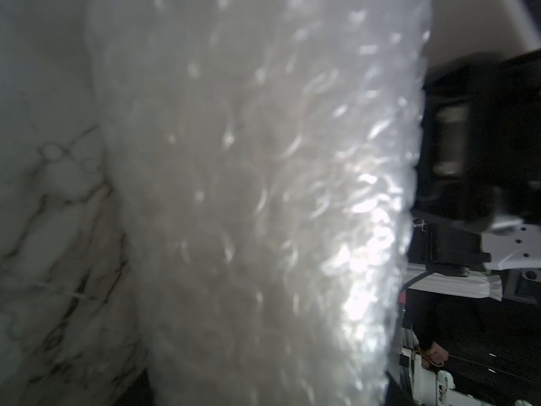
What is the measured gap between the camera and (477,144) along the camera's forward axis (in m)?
0.087

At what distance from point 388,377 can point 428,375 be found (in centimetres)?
1.1

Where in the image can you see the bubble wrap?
[242,211]

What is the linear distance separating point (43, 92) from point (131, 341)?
66 millimetres

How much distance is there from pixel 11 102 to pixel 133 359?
7.0 centimetres

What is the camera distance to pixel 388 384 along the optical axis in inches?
2.78

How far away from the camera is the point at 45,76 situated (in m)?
0.047

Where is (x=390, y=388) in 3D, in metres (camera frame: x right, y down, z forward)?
(0.036, 0.052, 0.070)

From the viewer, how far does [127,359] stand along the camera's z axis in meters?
0.066

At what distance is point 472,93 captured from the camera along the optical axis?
0.281ft

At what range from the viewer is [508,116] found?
3.22 inches

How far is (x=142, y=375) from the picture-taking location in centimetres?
6.3

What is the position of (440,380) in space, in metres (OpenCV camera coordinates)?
(0.415, 0.408, 0.580)

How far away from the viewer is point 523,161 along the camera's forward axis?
0.079 meters
